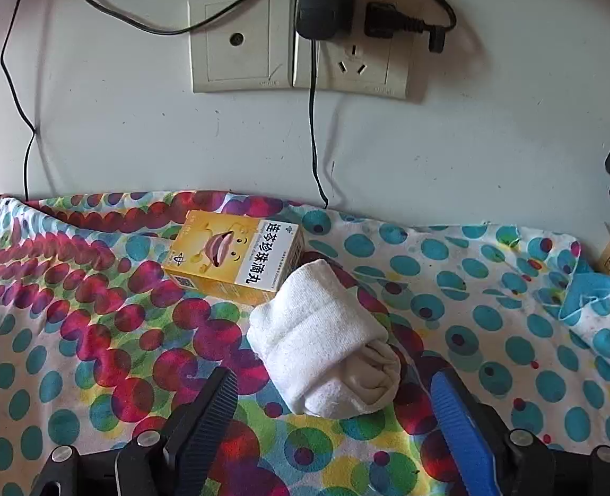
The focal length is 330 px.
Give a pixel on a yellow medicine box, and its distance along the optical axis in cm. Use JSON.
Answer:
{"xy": [234, 256], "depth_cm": 20.3}

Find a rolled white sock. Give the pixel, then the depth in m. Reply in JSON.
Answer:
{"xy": [329, 345], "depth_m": 0.134}

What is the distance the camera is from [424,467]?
0.405 ft

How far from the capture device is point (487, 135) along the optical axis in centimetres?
22.2

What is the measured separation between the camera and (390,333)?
0.17 metres

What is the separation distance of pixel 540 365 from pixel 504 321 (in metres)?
0.04

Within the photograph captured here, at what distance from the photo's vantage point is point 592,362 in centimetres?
16.1

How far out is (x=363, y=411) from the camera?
0.411ft

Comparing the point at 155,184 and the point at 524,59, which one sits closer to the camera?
the point at 524,59

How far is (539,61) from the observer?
0.563ft

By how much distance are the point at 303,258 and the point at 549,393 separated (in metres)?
0.19

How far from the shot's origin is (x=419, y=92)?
216 mm

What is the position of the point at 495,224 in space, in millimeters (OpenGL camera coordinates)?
(177, 26, -267)

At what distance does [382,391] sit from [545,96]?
250mm

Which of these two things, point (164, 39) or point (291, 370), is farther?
point (164, 39)

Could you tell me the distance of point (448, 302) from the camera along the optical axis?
21.5cm

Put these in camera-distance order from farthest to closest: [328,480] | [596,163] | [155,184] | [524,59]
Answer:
[155,184], [596,163], [524,59], [328,480]

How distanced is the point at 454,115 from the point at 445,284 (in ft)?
0.44

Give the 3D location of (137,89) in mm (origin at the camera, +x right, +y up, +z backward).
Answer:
(-155, 148, -245)
